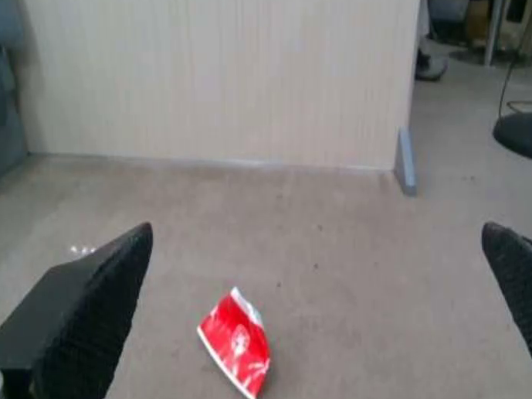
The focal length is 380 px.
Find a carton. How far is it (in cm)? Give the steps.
Position in the image: (237, 344)
Opposite edges: (213, 309), (267, 374)
Span in the image = √((267 - 213)² + (374 - 309)²) = 85 px
Physical span ≈ 12.9 cm
Depth = focal length · physical span / span in the image = 380 · 12.9 / 85 = 57.7 cm
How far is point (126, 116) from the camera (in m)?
1.210
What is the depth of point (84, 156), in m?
1.265
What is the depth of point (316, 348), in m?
0.637
